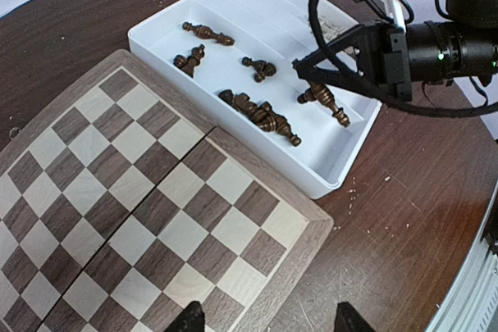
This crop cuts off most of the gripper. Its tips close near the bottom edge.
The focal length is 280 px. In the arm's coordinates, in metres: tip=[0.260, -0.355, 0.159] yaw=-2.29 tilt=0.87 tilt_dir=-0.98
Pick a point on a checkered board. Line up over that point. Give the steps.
Checkered board: pixel (131, 220)
Going straight down, the gripper lands at: (224, 298)
Gap right in the image ≈ -0.078 m
Gap up in the image ≈ 0.056 m
Image right, in the arm's axes = (cos(yaw), sin(yaw)) = (cos(-2.29), sin(-2.29)) = (-0.659, -0.752)
Image up, in the arm's axes = (-sin(yaw), cos(yaw)) = (0.752, -0.659)
Move = gap right × image right + gap up × image up = -0.078 × (-0.659, -0.752) + 0.056 × (0.752, -0.659) = (0.094, 0.022) m
Goal = tip + move = (0.260, -0.355) + (0.094, 0.022) = (0.354, -0.333) m
Distance to move = √(0.094² + 0.022²) = 0.097 m
Lined up to begin with (within 0.02 m)? 0.097 ≥ 0.02, so no
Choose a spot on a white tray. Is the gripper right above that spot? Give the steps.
White tray: pixel (257, 5)
Going straight down, the gripper lands at: (224, 298)
Gap right in the image ≈ 0.016 m
Gap up in the image ≈ 0.363 m
Image right, in the arm's axes = (cos(yaw), sin(yaw)) = (cos(-2.29), sin(-2.29)) = (-0.659, -0.752)
Image up, in the arm's axes = (-sin(yaw), cos(yaw)) = (0.752, -0.659)
Move = gap right × image right + gap up × image up = 0.016 × (-0.659, -0.752) + 0.363 × (0.752, -0.659) = (0.262, -0.251) m
Goal = tip + move = (0.260, -0.355) + (0.262, -0.251) = (0.522, -0.606) m
Distance to move = √(0.262² + (-0.251)²) = 0.363 m
Lined up (within 0.02 m)? 0.363 ≥ 0.02, so no
